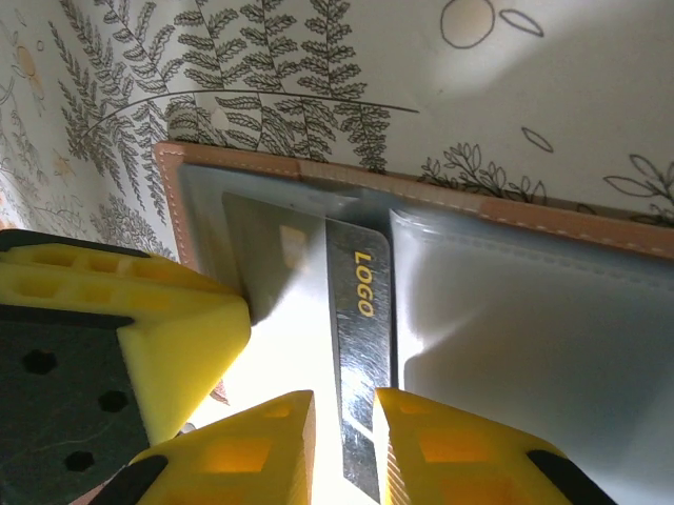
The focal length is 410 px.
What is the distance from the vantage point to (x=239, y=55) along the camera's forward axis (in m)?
0.094

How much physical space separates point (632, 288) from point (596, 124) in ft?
0.083

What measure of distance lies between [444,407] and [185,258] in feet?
0.341

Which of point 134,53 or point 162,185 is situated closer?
point 134,53

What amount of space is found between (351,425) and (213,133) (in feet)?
0.292

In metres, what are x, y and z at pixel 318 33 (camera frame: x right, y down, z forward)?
(-0.004, -0.043, 0.079)

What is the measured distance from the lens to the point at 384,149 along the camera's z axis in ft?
0.268

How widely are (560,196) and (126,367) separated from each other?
93 mm

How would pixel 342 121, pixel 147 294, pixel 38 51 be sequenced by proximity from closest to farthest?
1. pixel 342 121
2. pixel 147 294
3. pixel 38 51

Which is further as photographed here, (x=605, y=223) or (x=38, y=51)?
(x=38, y=51)

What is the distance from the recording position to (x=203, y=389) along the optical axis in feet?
0.356

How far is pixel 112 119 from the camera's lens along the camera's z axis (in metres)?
0.142

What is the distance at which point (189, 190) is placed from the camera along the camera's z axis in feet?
0.401

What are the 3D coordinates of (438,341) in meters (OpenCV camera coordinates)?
(0.020, 0.018, 0.083)

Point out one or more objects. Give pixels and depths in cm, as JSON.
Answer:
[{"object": "dark credit card", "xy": [359, 358], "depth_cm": 10.0}]

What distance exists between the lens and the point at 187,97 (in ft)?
0.366

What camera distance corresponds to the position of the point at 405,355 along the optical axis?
0.090m

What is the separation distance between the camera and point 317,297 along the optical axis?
101mm
